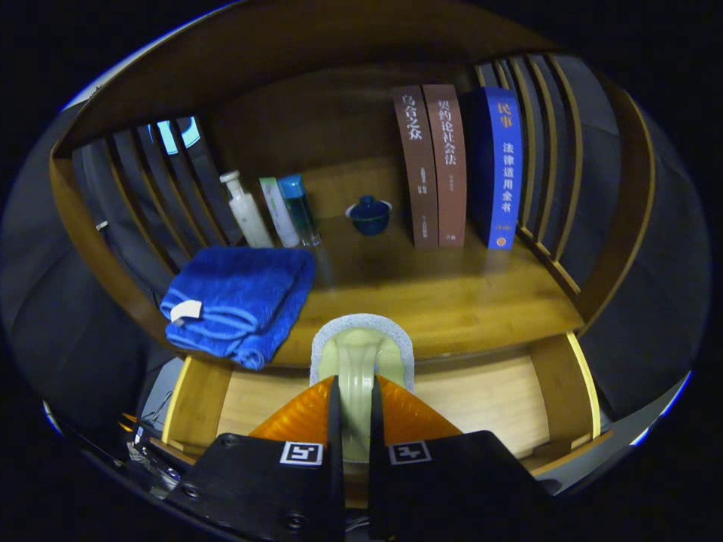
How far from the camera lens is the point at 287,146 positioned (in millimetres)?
389

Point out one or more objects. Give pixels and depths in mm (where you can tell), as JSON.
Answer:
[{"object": "wooden countertop", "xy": [465, 301], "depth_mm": 259}, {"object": "folded blue towel", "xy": [239, 301], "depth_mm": 236}, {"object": "drawer", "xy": [502, 399], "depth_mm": 246}, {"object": "scrubber", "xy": [361, 348]}, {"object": "blue lidded cup", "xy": [369, 214], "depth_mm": 372}]

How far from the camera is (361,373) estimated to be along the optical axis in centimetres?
12.5

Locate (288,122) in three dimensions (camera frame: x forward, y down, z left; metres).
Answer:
(0.352, -0.310, 0.128)

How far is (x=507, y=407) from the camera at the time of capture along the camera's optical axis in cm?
23.3

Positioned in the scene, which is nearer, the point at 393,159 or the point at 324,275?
the point at 324,275

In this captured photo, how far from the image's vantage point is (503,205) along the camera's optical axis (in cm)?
27.1

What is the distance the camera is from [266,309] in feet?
0.771

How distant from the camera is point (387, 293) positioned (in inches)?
11.54

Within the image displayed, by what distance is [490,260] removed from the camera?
1.009 feet

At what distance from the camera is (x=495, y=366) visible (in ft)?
0.949

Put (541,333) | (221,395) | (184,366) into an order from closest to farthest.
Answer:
(541,333) < (184,366) < (221,395)

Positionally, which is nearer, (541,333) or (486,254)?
(541,333)

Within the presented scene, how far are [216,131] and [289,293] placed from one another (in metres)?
0.412

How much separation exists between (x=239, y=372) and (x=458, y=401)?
13.57 inches

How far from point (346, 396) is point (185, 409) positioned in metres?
0.287

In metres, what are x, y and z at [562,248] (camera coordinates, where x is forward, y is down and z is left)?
(0.229, -0.036, -0.249)

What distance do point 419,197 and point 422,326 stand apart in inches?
7.19
